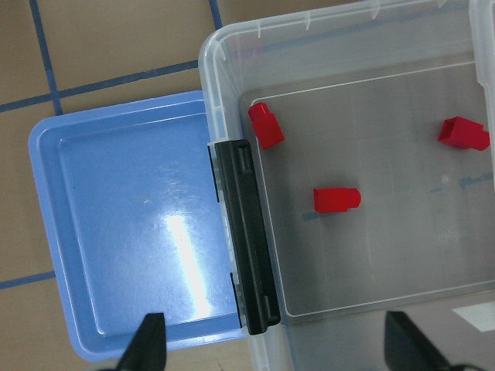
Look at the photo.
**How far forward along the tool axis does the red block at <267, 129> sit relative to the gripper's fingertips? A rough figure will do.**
About 31 cm along the axis.

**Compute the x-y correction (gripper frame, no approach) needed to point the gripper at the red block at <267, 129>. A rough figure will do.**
Move the gripper 1 cm to the right and 10 cm up.

